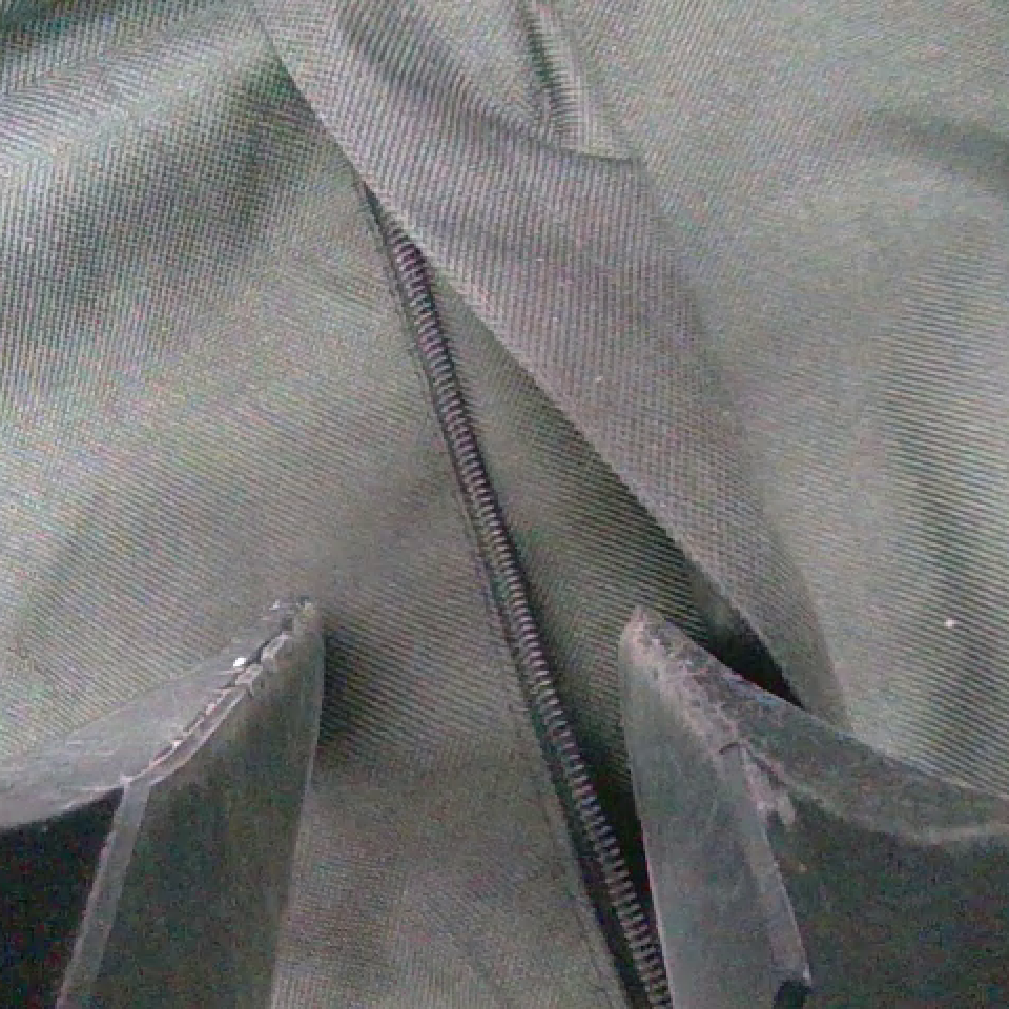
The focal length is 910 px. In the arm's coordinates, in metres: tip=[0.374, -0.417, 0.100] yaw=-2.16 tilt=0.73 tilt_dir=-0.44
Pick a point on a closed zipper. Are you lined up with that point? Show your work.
Closed zipper: pixel (480, 505)
Spot straight below the gripper: (469, 617)
Offset right in the image ≈ 0.002 m
Offset up in the image ≈ 0.018 m
Image right, in the arm's axes = (cos(yaw), sin(yaw)) = (cos(-2.16), sin(-2.16)) = (-0.556, -0.831)
Image up, in the arm's axes = (-sin(yaw), cos(yaw)) = (0.831, -0.556)
Move = offset right × image right + offset up × image up = 0.002 × (-0.556, -0.831) + 0.018 × (0.831, -0.556) = (0.014, -0.012) m
New position = tip + move = (0.374, -0.417) + (0.014, -0.012) = (0.388, -0.429) m
Distance to move = √(0.014² + (-0.012)²) = 0.018 m
Lined up (within 0.02 m)? 0.018 < 0.02, so yes
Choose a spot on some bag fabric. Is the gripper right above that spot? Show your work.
Bag fabric: pixel (28, 316)
Spot straight below the gripper: (469, 617)
Offset right in the image ≈ -0.075 m
Offset up in the image ≈ 0.050 m
Image right, in the arm's axes = (cos(yaw), sin(yaw)) = (cos(-2.16), sin(-2.16)) = (-0.556, -0.831)
Image up, in the arm's axes = (-sin(yaw), cos(yaw)) = (0.831, -0.556)
Move = offset right × image right + offset up × image up = -0.075 × (-0.556, -0.831) + 0.050 × (0.831, -0.556) = (0.083, 0.035) m
New position = tip + move = (0.374, -0.417) + (0.083, 0.035) = (0.457, -0.382) m
Distance to move = √(0.083² + 0.035²) = 0.090 m
Lined up (within 0.02 m)? 0.090 ≥ 0.02, so no
